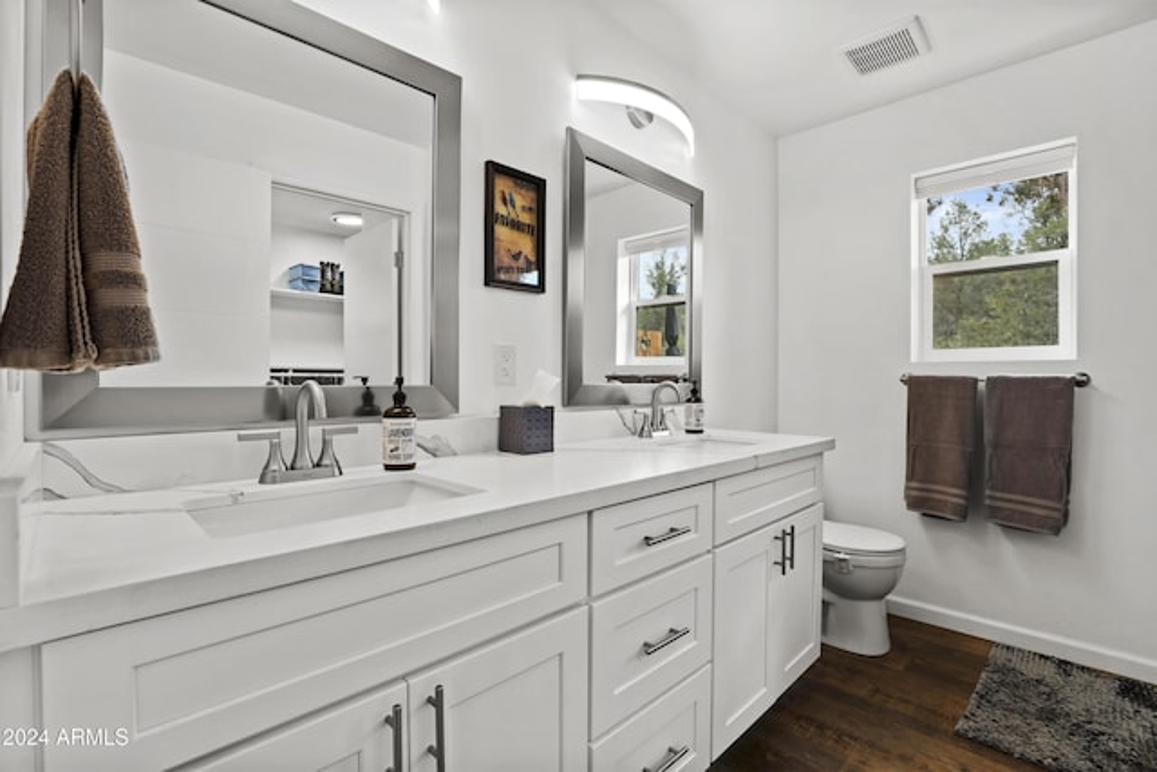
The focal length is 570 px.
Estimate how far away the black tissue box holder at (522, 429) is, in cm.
155.4
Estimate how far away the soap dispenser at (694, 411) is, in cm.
215.1
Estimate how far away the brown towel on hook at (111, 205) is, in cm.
63.6
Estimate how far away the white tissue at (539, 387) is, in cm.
161.8
